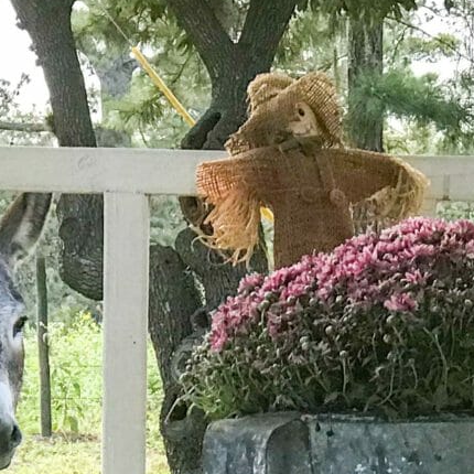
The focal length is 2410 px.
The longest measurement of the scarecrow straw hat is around 0.4 ft.
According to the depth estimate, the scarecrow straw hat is 7.9 ft from the camera.
